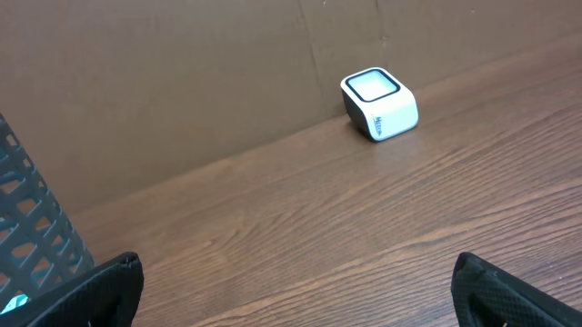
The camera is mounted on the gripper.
1. What is the distance between the camera and the spot at (396,210) in centimetres? Number only.
34.9
2. how far between the spot at (500,229) and the spot at (196,104)
Report lengths in centimetres. Number only.
53.1
3. Please tell me the depth of the spot at (196,104) as seen from the camera. Report lengths in centimetres. Number only.
58.9
4. Compared with the spot at (418,206), is the spot at (327,301) farther from the camera? Answer yes or no.
No.
5. Where along the depth axis is the spot at (172,197), counting from the camera in centimetres? Number only.
54.9
